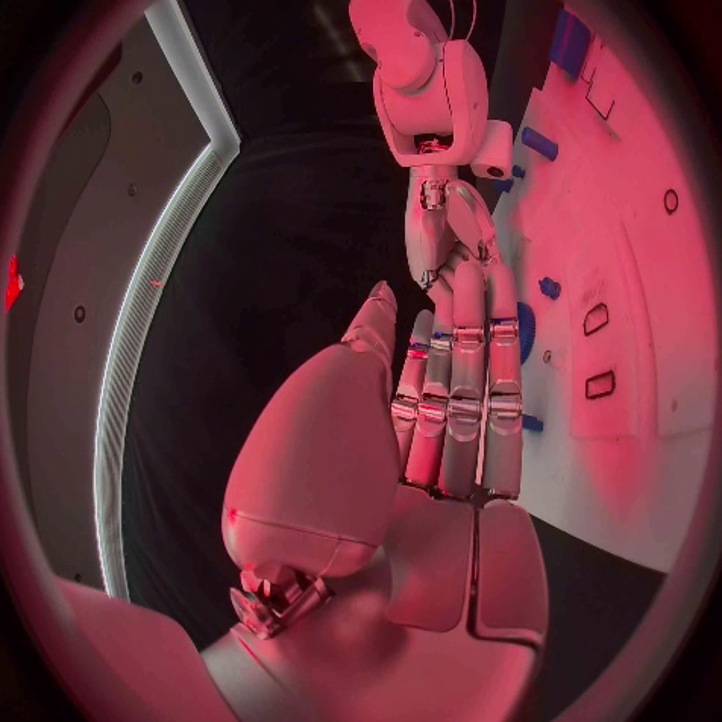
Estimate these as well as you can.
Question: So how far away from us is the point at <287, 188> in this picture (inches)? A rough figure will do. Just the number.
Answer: 32

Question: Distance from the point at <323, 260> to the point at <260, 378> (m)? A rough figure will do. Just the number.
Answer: 0.41

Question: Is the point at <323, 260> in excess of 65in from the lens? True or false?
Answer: False.

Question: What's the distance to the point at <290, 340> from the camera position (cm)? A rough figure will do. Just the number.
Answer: 69

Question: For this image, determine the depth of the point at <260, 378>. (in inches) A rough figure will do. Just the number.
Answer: 27

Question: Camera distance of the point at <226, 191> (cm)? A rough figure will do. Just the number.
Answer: 90

